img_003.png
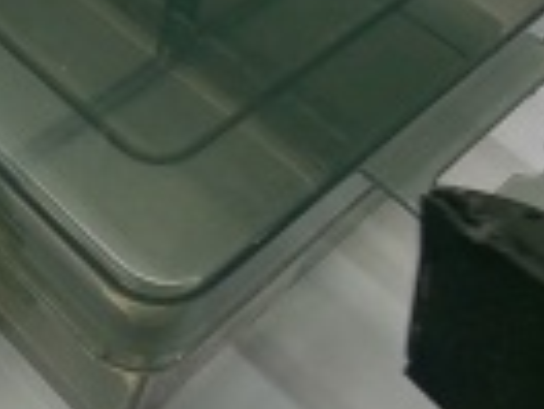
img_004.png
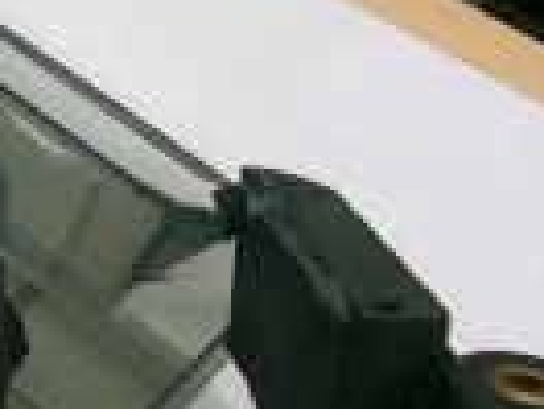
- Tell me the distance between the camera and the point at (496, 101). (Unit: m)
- 0.358 metres
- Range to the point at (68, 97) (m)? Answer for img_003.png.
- 0.165 metres
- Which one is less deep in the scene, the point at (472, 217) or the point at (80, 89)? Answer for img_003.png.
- the point at (472, 217)
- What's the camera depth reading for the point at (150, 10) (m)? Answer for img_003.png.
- 0.174 metres
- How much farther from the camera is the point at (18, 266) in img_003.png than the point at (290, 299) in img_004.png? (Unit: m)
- 0.020 metres
